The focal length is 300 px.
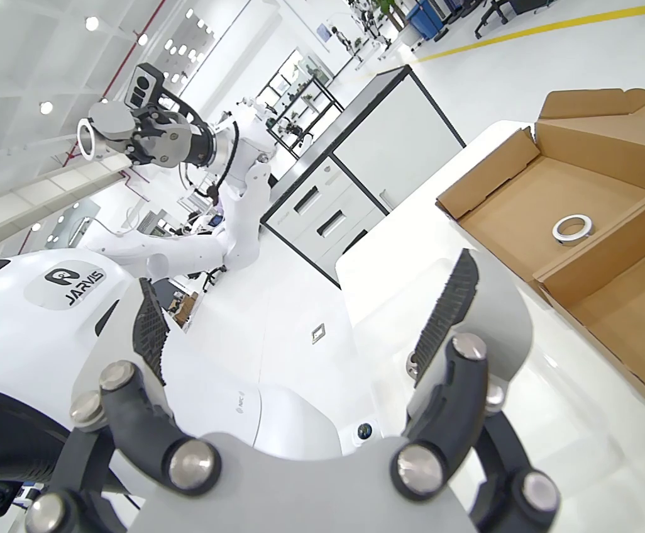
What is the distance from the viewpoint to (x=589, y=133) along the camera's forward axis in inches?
17.91

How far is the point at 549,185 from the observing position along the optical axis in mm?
531

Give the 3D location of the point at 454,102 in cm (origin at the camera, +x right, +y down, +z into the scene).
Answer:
(122.7, -154.9, 284.6)

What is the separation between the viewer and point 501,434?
0.245ft

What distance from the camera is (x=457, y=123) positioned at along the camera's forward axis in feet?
8.312

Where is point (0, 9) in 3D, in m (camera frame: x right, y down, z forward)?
(-3.492, -2.803, 2.714)

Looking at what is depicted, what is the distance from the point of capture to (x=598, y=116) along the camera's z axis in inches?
22.26

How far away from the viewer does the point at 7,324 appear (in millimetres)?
278

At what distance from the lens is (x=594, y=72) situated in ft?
5.373

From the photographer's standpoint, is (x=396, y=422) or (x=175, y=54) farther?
(x=175, y=54)

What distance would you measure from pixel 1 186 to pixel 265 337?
5267 mm

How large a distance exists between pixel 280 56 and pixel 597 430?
6.296m

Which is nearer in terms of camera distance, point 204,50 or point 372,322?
point 372,322

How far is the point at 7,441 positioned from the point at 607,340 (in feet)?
2.072

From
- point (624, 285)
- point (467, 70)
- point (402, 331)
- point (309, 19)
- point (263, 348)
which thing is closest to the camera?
point (624, 285)

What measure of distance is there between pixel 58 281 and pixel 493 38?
4185 millimetres

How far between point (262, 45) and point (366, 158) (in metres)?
5.456

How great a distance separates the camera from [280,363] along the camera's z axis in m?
2.256

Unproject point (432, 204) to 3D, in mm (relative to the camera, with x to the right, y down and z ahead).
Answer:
(266, -152, 763)

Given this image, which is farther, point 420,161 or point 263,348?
point 263,348

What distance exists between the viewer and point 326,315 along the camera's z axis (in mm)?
2163

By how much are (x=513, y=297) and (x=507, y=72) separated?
317.2 cm

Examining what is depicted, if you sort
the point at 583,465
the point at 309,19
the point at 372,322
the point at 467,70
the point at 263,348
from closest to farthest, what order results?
the point at 583,465 → the point at 372,322 → the point at 263,348 → the point at 467,70 → the point at 309,19
